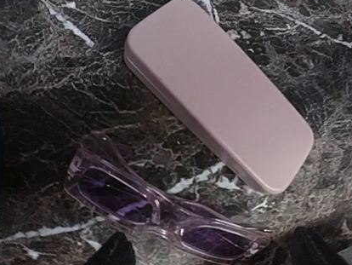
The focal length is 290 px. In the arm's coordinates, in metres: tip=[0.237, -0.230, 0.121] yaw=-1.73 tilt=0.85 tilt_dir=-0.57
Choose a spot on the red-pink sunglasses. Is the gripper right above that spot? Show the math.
Red-pink sunglasses: pixel (165, 210)
Going straight down, the gripper lands at: (147, 218)
Offset right in the picture ~ 0.013 m
Offset up in the picture ~ 0.005 m
Picture right, in the arm's axes = (cos(yaw), sin(yaw)) = (cos(-1.73), sin(-1.73)) = (-0.159, -0.987)
Picture up, in the arm's axes = (-sin(yaw), cos(yaw)) = (0.987, -0.159)
Move = offset right * picture right + offset up * picture up = 0.013 * (-0.159, -0.987) + 0.005 * (0.987, -0.159) = (0.003, -0.014) m
New position = tip + move = (0.237, -0.230) + (0.003, -0.014) = (0.240, -0.244) m
Length of the move = sqrt(0.003**2 + (-0.014)**2) = 0.014 m
Lined up (within 0.02 m)? 0.014 < 0.02, so yes
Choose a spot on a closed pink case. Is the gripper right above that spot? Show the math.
Closed pink case: pixel (218, 102)
Going straight down, the gripper lands at: (147, 218)
Offset right in the picture ~ 0.043 m
Offset up in the picture ~ 0.081 m
Picture right, in the arm's axes = (cos(yaw), sin(yaw)) = (cos(-1.73), sin(-1.73)) = (-0.159, -0.987)
Picture up, in the arm's axes = (-sin(yaw), cos(yaw)) = (0.987, -0.159)
Move = offset right * picture right + offset up * picture up = 0.043 * (-0.159, -0.987) + 0.081 * (0.987, -0.159) = (0.073, -0.055) m
New position = tip + move = (0.237, -0.230) + (0.073, -0.055) = (0.310, -0.285) m
Length of the move = sqrt(0.073**2 + (-0.055)**2) = 0.091 m
Lined up (within 0.02 m)? 0.091 >= 0.02, so no
